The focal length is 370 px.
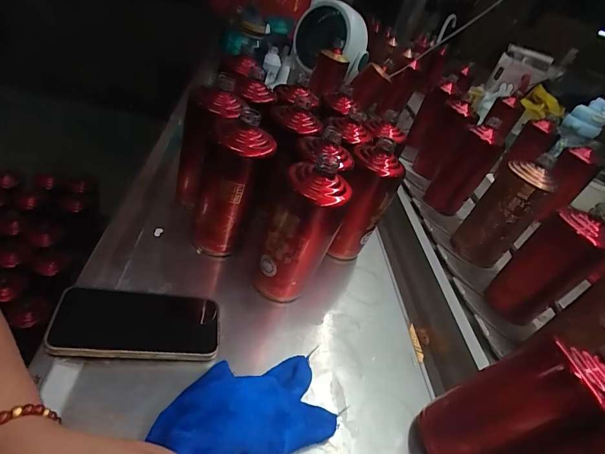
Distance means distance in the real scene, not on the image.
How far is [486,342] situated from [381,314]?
0.141 metres

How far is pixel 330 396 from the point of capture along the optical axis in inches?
15.76

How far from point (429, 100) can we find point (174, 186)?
628 mm

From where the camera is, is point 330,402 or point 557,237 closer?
point 330,402

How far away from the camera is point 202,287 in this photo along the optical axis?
447mm

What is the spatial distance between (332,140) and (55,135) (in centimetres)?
170.7

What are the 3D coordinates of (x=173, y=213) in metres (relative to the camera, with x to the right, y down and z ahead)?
(-0.190, -0.021, 0.539)

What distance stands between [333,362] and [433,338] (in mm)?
187

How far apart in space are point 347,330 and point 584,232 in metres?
0.319

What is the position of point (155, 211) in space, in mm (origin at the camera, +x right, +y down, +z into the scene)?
(-212, -22, 529)

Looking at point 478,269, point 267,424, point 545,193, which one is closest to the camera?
point 267,424

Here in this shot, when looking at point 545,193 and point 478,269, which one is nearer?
point 545,193

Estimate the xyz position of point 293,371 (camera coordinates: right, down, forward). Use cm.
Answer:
(-1.0, 15.9, 40.2)

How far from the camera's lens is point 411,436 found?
1.306 ft

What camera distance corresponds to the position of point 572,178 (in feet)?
2.385

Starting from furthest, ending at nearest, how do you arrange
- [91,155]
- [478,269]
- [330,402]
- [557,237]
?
[91,155]
[478,269]
[557,237]
[330,402]

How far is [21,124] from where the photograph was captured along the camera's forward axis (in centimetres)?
166.3

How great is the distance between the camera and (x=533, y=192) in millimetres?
532

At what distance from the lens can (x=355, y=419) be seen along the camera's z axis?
38.8 cm

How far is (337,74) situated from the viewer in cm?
85.8

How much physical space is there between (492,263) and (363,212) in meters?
0.275

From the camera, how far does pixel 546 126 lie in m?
0.824

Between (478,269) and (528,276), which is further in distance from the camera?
(478,269)
